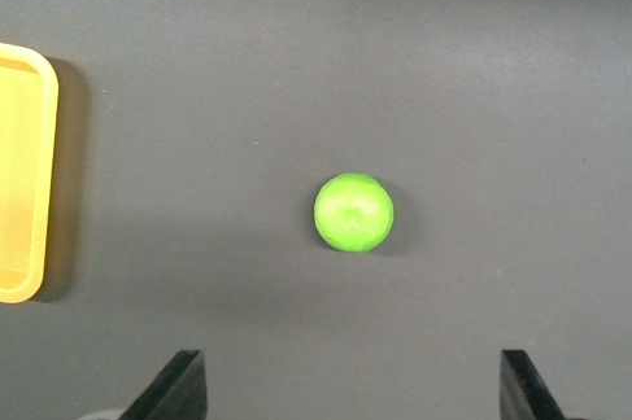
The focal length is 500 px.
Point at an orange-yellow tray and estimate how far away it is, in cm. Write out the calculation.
Location: (7, 84)
Opposite edges: (7, 46), (7, 301)
Apparent span = 301 - 46 = 255 px
True span: about 26.2 cm
Depth = focal length * true span / apparent span = 500 * 26.2 / 255 = 51.4 cm
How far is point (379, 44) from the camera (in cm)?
50.1
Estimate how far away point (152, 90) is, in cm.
51.2
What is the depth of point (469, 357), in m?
0.548
